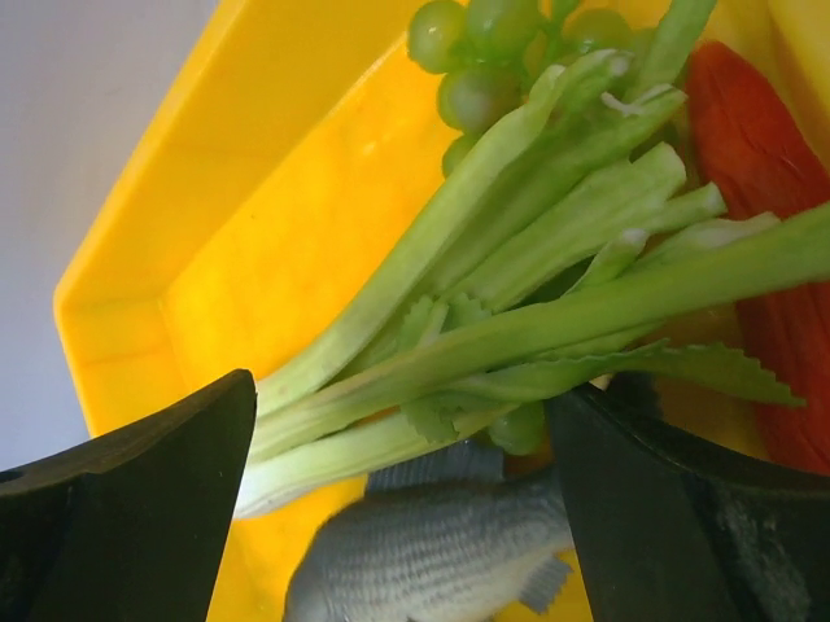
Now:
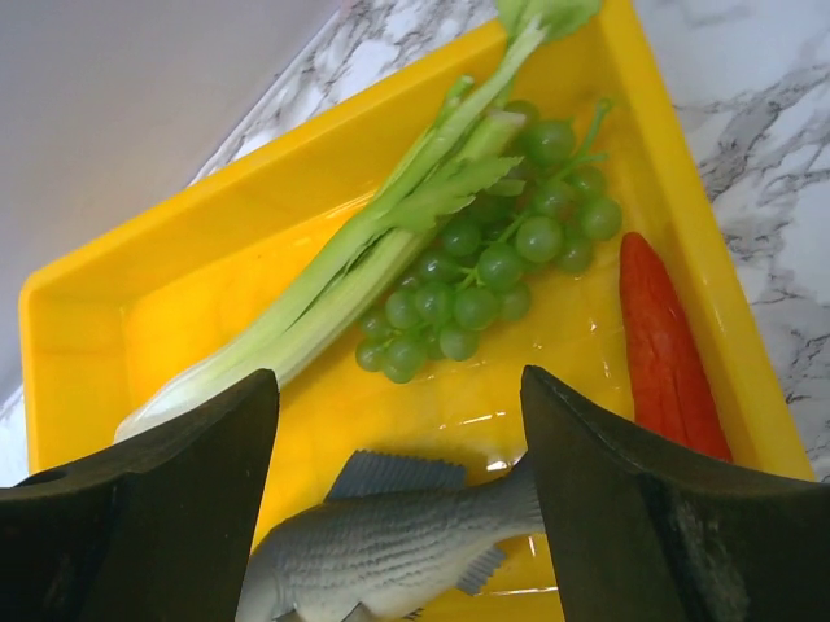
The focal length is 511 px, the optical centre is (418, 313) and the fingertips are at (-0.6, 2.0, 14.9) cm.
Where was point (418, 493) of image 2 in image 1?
[451, 486]
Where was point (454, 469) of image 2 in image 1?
[489, 455]
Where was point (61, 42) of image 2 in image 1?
out of view
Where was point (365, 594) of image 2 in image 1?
[413, 610]
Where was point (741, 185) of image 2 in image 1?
out of view
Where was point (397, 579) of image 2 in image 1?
[445, 595]
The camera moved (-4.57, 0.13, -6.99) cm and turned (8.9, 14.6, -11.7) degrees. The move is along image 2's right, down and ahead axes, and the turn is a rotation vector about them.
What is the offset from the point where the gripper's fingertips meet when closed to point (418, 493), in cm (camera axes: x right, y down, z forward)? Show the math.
In image 1: (451, 486)
Lens distortion: small
With the camera's turn undone = (451, 486) rotated by (-8.9, -14.6, 11.7) degrees = (269, 576)
Parallax in x = 269 − 418 = -149 px
Pixels from centre = 269 − 418 = -149 px
Depth = (focal length × move right − pixels from centre × move ahead) ÷ parallax = (511 × (-4.57) − (-149) × (-6.99)) ÷ (-149) = (-2335.27 − 1041.51) ÷ (-149) = -3376.78 ÷ (-149) = 22.7 cm
Right of the camera = (x − centre x) × depth ÷ focal length = (418 − 418) × 22.7 ÷ 511 = 0.0 cm
Down from the camera = (y − centre y) × depth ÷ focal length = (493 − 313) × 22.7 ÷ 511 = 8.0 cm
Offset = (right, down, depth) − fingertips = (0.0, 8.0, 22.7) − (-0.6, 2.0, 14.9) = (0.6, 6.0, 7.8) cm
Between the fingers? no
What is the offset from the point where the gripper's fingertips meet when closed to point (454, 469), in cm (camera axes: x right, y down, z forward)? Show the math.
In image 1: (489, 455)
Lens distortion: small
With the camera's turn undone = (489, 455) rotated by (-8.9, -14.6, 11.7) degrees = (318, 545)
Parallax in x = 318 − 454 = -136 px
Pixels from centre = 318 − 418 = -100 px
Depth = (focal length × move right − pixels from centre × move ahead) ÷ parallax = (511 × (-4.57) − (-100) × (-6.99)) ÷ (-136) = (-2335.27 − 699) ÷ (-136) = -3034.27 ÷ (-136) = 22.3 cm
Right of the camera = (x − centre x) × depth ÷ focal length = (454 − 418) × 22.3 ÷ 511 = 1.6 cm
Down from the camera = (y − centre y) × depth ÷ focal length = (469 − 313) × 22.3 ÷ 511 = 6.8 cm
Offset = (right, down, depth) − fingertips = (1.6, 6.8, 22.3) − (-0.6, 2.0, 14.9) = (2.2, 4.8, 7.4) cm
Between the fingers? no
